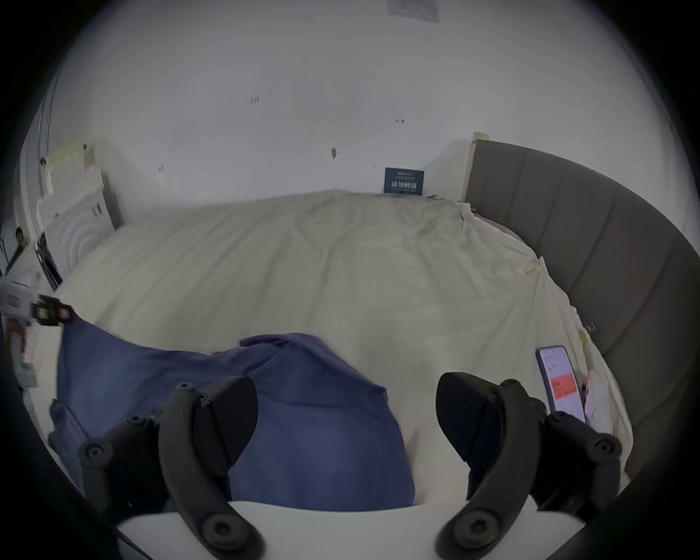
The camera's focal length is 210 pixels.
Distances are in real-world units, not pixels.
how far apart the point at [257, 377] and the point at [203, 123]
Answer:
The 3D distance between the point at [257, 377] and the point at [203, 123] comes to 110.7 cm.
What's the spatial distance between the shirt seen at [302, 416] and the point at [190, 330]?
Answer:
distance from the shirt seen at [302, 416] to the point at [190, 330] is roughly 23.5 cm
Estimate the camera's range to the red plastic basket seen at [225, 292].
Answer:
I don't see the red plastic basket anywhere in the frame.
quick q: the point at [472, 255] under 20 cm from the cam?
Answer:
no
